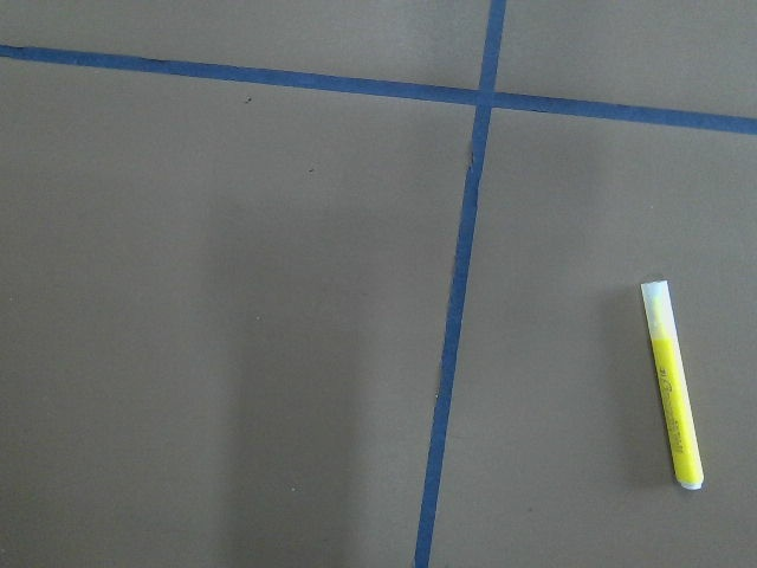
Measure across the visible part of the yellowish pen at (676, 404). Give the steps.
Physical span ≈ 13.5 cm
Endpoints: (654, 281), (692, 488)
Apparent span = √((692 − 654)² + (488 − 281)²) = 210 px
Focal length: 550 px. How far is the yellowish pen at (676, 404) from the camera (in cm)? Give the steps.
Depth = focal length × physical span ÷ apparent span = 550 × 13.5 ÷ 210 = 35.4 cm
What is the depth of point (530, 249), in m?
0.36
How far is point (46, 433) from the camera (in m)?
0.39
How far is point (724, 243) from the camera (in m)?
0.35
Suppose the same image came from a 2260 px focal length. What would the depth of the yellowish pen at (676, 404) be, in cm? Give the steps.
Depth = focal length × physical span ÷ apparent span = 2260 × 13.5 ÷ 210 = 145.3 cm
